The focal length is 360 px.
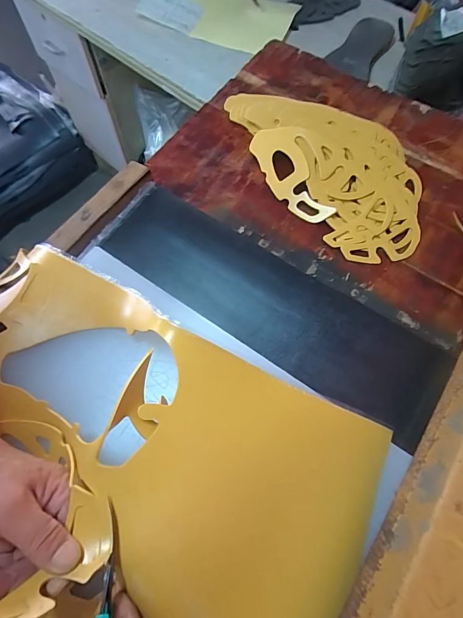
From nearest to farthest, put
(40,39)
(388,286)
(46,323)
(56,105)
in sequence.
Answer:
(46,323)
(388,286)
(40,39)
(56,105)

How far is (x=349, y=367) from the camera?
41.2cm

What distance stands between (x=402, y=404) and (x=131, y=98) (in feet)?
3.676

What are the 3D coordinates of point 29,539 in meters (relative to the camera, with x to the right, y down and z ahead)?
(-0.140, 0.160, 0.251)

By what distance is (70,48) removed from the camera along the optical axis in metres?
0.954

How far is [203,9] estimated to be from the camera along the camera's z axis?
2.725 ft

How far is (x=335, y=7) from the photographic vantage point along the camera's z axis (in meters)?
0.842

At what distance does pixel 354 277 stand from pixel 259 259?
12.2cm

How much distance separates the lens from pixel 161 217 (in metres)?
0.500

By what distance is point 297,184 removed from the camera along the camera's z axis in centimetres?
48.9

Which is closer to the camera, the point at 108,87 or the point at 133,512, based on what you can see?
the point at 133,512

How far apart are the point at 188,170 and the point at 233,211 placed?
0.099 metres

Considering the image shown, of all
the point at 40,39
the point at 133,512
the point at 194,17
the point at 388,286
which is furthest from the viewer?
the point at 40,39

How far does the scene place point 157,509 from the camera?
28.6 cm

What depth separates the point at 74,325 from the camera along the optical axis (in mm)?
401

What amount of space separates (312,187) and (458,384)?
11.66 inches

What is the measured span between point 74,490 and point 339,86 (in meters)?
0.655

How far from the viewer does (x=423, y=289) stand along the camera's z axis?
45.3 cm

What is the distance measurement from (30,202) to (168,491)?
1.535 m

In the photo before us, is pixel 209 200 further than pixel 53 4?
No

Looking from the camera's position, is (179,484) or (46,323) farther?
(46,323)

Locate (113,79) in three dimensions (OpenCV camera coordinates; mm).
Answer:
(-337, -655, 1034)

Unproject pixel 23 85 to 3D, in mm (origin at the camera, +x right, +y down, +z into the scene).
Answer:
(-853, -918, 1486)
